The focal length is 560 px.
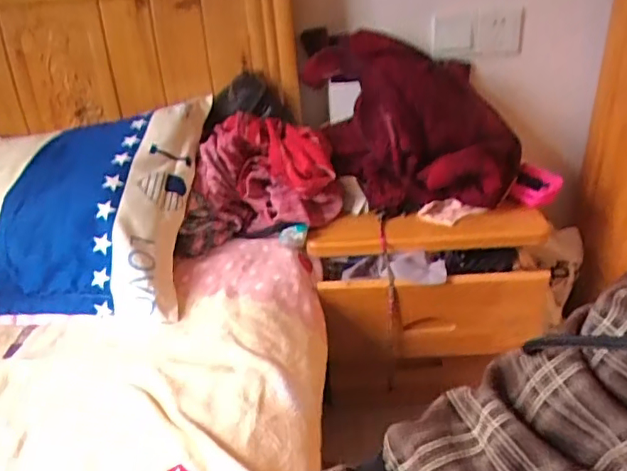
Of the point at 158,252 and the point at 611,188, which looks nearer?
the point at 158,252

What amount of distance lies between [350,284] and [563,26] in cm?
86.7

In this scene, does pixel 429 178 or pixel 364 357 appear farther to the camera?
pixel 364 357

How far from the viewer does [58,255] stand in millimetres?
854

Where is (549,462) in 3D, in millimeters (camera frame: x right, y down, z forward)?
(122, 118, 290)

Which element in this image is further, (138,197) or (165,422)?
(138,197)

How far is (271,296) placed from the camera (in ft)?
2.860

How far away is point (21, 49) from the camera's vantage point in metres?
1.051

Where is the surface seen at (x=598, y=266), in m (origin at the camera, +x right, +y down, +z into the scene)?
(0.592, 0.064, 1.161)

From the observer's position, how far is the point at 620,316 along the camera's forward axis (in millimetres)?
284

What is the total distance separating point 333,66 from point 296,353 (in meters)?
0.602

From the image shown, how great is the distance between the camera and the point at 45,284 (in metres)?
0.843

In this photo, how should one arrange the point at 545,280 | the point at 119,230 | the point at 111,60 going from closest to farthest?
the point at 119,230 → the point at 545,280 → the point at 111,60

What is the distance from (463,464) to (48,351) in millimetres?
660

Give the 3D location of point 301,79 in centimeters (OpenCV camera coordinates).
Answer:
(-2.5, -31.6, 113.0)

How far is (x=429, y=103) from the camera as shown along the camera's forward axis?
39.51 inches

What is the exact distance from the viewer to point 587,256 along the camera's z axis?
1190 mm

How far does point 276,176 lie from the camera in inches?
38.54

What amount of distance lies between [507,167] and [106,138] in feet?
2.384

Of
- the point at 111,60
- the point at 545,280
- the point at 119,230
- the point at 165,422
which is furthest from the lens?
the point at 111,60

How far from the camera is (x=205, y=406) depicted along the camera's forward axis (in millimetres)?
683

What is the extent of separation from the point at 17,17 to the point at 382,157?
71.8 centimetres

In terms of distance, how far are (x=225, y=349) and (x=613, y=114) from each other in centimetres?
89.3
